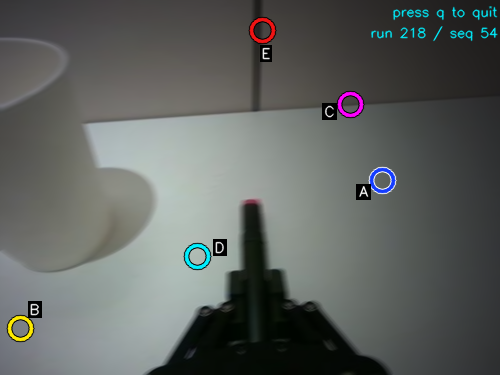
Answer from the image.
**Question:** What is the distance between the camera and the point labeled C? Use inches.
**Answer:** 13.1

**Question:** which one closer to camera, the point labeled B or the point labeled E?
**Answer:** point labeled B

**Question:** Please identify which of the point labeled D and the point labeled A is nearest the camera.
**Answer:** point labeled D

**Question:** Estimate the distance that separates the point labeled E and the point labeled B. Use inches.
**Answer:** 11.1

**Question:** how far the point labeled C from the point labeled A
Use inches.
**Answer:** 4.2

